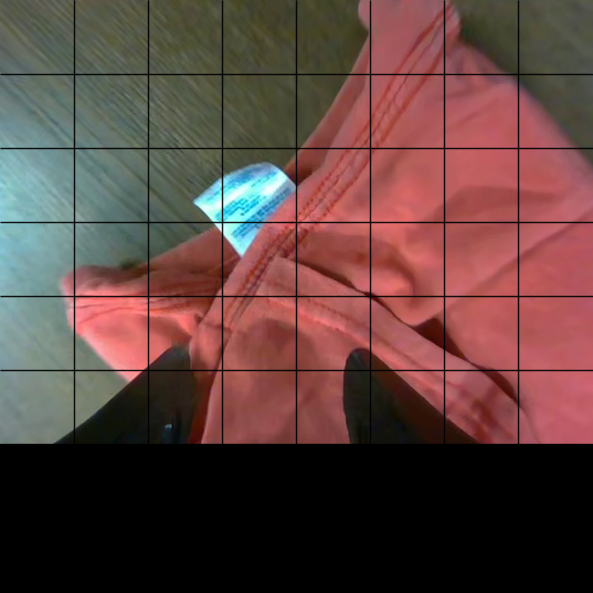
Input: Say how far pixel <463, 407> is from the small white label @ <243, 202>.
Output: ~10.2 cm
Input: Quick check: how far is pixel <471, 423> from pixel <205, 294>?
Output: ~9.9 cm
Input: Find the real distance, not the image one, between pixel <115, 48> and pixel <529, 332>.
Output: ~18.1 cm
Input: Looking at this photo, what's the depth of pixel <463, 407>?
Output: ~13.6 cm
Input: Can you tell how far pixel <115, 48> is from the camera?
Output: ~15.5 cm
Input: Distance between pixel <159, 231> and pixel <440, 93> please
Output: ~11.2 cm
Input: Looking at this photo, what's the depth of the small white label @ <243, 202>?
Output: ~14.7 cm
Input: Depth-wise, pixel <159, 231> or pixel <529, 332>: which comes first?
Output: pixel <529, 332>
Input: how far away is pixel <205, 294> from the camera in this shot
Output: ~13.8 cm
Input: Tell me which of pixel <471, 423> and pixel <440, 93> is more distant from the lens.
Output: pixel <471, 423>
